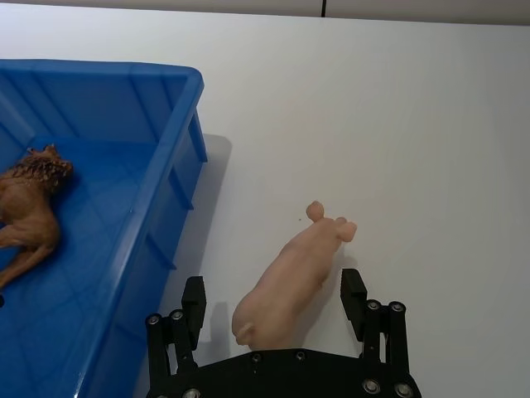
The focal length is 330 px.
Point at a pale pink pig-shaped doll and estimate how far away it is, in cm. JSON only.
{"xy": [263, 321], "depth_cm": 15.1}
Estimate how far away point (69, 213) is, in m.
0.243
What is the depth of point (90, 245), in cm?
22.8
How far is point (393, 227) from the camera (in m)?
0.234
